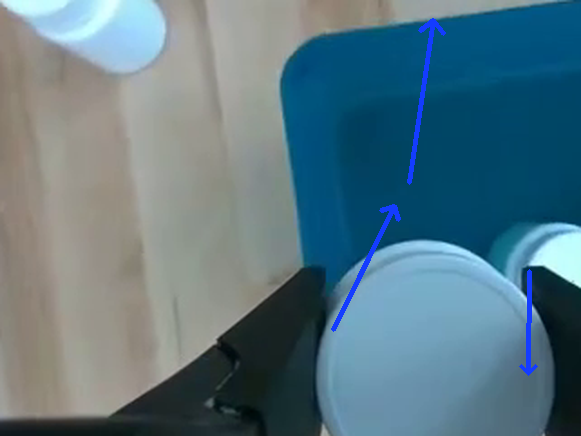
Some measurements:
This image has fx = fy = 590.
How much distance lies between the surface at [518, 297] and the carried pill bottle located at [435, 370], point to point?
approx. 16 mm

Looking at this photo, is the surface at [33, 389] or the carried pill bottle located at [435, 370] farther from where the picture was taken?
the surface at [33, 389]

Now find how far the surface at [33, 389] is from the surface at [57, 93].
approx. 140 mm

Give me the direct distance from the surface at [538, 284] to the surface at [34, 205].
approx. 263 mm

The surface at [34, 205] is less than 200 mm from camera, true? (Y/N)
N

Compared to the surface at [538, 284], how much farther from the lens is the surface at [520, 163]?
approx. 161 mm

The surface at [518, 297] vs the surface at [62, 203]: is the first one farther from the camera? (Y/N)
N

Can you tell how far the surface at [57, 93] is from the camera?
approx. 301 mm

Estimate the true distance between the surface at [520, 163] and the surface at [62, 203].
approx. 214 mm

